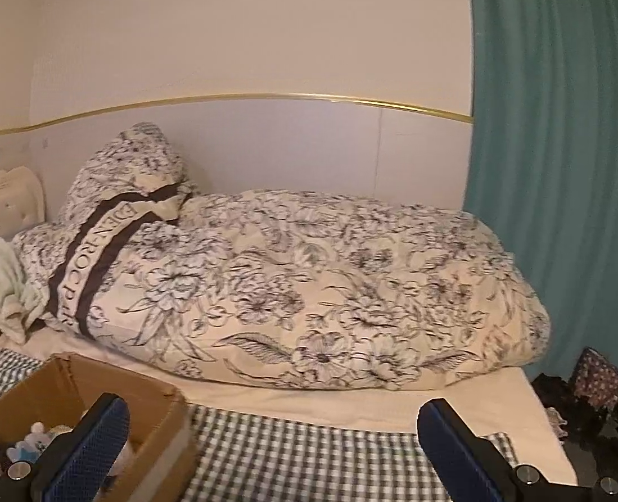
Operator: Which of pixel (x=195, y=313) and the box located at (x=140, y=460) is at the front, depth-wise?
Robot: I'd say the box located at (x=140, y=460).
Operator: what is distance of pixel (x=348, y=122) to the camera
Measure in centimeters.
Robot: Looks like 118.2 cm.
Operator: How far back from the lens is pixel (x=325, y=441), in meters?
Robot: Roughly 0.474 m from the viewpoint.
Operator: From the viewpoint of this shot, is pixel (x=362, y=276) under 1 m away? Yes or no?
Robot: Yes.
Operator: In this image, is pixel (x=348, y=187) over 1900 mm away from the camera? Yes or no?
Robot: No.
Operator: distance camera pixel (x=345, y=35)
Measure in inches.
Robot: Approximately 42.8 in.
